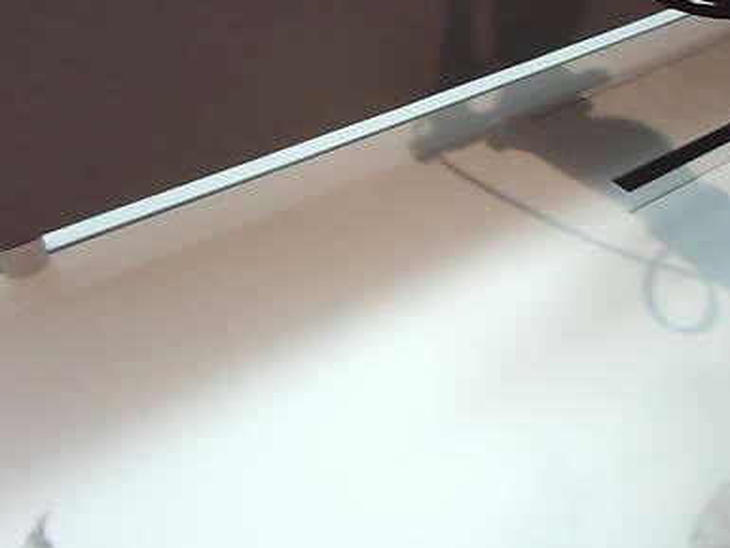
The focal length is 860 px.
Query: For the spot at pixel (332,450) and the spot at pixel (509,82), which is farther from the camera? Reply in plain English.
Result: Between the spot at pixel (509,82) and the spot at pixel (332,450), the one that lies farther from the camera is the spot at pixel (509,82).
Query: Let me know the depth of the spot at pixel (247,16). (in cm) Reply in plain English.
Result: The distance between the lens and the spot at pixel (247,16) is 44.0 cm.
Query: Say the depth of the spot at pixel (241,35). (in cm) Reply in plain English.
Result: The spot at pixel (241,35) appears at a camera distance of 44.5 cm.
Query: Tell me if the spot at pixel (54,124) is nearer to the camera than 100 cm.
Result: yes
Query: distance camera the spot at pixel (469,471)
(in cm) Reply in plain English.
Result: The distance from the camera to the spot at pixel (469,471) is 38.3 cm.
Query: Please give distance of the spot at pixel (332,450) from the spot at pixel (469,471). (in cm) Reply in plain English.
Result: The spot at pixel (332,450) and the spot at pixel (469,471) sit about 6.2 cm from each other.
Query: Is the spot at pixel (480,340) less than 60 cm away from where the picture was taken?
Result: yes
Query: Could you work out the distance between the spot at pixel (247,16) and the spot at pixel (480,340) (cm)? Reply in plain English.
Result: Measured point to point, the spot at pixel (247,16) and the spot at pixel (480,340) are 20.2 cm apart.
